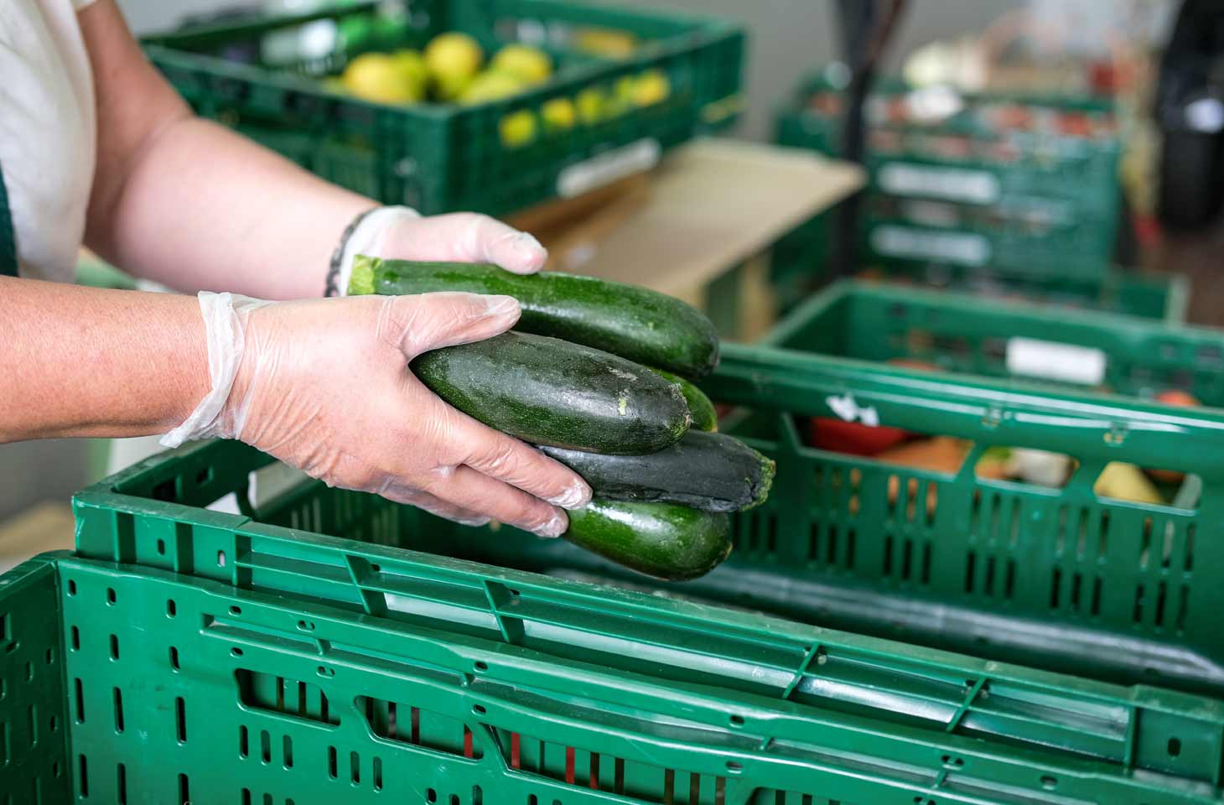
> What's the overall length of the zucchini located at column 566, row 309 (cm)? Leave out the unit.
19.1
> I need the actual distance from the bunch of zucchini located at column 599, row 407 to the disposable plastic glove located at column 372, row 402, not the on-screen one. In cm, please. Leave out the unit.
10.6
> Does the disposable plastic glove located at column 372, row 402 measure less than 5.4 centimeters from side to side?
nope
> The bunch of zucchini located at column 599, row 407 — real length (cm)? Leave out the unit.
22.3
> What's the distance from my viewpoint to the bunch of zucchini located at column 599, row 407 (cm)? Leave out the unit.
93.5
